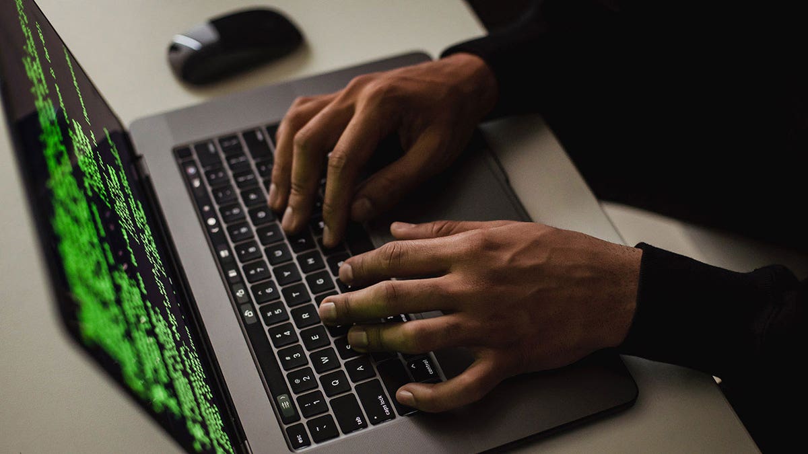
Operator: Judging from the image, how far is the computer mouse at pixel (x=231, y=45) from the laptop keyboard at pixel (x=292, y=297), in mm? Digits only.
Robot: 224
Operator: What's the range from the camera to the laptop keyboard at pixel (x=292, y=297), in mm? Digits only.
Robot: 697
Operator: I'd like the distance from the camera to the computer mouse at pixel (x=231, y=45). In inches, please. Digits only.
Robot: 31.9
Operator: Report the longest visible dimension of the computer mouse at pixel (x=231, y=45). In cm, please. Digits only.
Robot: 10.0
